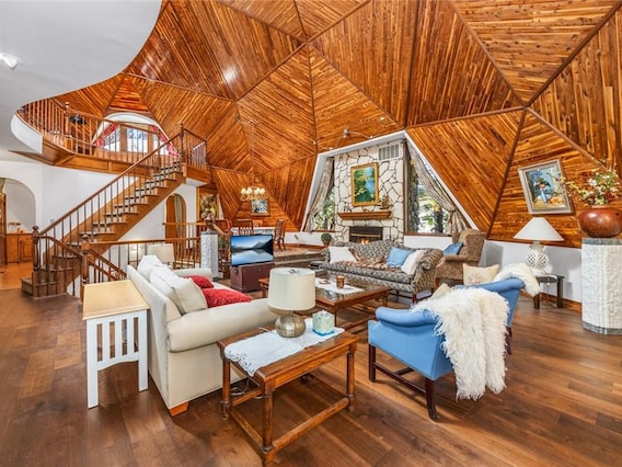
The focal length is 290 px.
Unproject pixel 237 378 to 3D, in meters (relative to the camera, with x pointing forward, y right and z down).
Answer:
(2.38, -0.61, 1.19)

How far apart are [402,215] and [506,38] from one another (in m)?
3.94

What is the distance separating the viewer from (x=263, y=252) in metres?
5.95

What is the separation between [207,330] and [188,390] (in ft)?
1.48

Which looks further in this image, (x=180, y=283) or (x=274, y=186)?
(x=274, y=186)

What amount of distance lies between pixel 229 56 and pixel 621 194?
6.87 meters

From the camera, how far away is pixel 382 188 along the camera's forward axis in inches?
293

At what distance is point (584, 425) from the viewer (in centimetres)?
194

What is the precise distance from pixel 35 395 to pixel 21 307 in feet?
10.5

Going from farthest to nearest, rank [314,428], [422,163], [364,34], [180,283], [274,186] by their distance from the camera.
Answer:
[274,186]
[422,163]
[364,34]
[180,283]
[314,428]

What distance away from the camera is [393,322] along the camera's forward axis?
7.06 ft

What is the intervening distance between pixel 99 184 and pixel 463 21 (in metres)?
8.46

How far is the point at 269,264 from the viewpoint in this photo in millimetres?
5994

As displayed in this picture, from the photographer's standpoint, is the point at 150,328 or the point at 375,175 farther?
the point at 375,175

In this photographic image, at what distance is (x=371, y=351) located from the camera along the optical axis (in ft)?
8.26

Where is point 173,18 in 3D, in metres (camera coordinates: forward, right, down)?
(5.37, -2.56, -4.00)

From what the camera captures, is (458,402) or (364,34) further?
(364,34)

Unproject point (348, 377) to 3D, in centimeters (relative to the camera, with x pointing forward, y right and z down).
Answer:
(209, 27, 103)

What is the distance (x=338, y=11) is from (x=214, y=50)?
2.80 meters

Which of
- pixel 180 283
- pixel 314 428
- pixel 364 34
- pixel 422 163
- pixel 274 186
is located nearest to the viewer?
pixel 314 428

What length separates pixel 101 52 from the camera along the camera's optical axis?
222 cm

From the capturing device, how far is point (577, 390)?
234 cm

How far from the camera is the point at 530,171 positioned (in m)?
4.59
